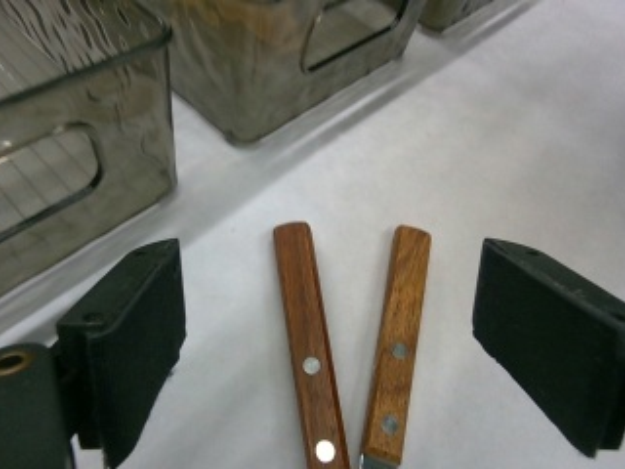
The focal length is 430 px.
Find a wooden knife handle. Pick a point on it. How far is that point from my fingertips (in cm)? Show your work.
Where the fingertips would meet: at (330, 263), depth ≈ 11.4 cm
Wooden knife handle: at (313, 372), depth ≈ 14.6 cm
Ahead = object depth - fingertip depth = 14.6 - 11.4 = 3.2 cm
Right of the fingertips ≈ -0.3 cm
Down from the fingertips ≈ 4.0 cm
Total distance = sqrt(ahead^2 + right^2 + down^2) = sqrt(3.2^2 + (-0.3)^2 + 4.0^2) = 5.1 cm
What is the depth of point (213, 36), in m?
0.173
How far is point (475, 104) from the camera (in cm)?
26.6
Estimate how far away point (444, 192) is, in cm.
21.9
